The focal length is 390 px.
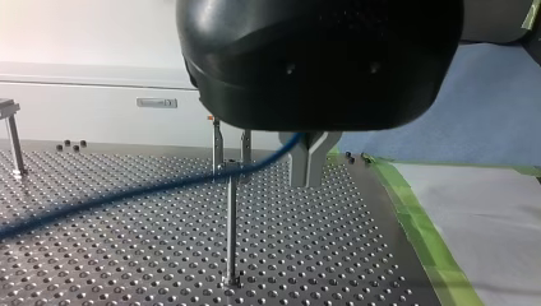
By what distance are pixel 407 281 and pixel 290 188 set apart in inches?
9.43

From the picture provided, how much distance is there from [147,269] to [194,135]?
851 millimetres

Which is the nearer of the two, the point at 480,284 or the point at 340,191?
the point at 480,284

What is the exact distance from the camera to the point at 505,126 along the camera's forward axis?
2.938ft

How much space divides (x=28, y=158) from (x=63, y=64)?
830 mm

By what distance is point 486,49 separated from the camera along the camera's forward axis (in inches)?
43.18

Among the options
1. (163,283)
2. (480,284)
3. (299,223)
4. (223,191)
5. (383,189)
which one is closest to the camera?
(163,283)

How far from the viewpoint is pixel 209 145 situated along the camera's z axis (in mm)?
1217

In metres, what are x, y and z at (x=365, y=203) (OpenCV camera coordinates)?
(0.128, 0.054, 0.549)

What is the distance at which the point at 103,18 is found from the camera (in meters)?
1.299

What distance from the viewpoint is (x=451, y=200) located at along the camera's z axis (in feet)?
1.906

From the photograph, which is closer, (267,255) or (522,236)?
(267,255)

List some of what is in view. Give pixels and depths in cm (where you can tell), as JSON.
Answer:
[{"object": "cable", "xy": [128, 191]}, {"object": "clip", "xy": [230, 216], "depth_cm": 34.9}]

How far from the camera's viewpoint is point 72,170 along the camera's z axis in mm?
607

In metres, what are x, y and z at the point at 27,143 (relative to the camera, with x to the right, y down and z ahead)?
(-0.455, -0.040, 0.715)

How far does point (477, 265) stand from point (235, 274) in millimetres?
265

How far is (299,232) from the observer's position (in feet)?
1.524

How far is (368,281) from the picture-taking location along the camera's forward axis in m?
0.385
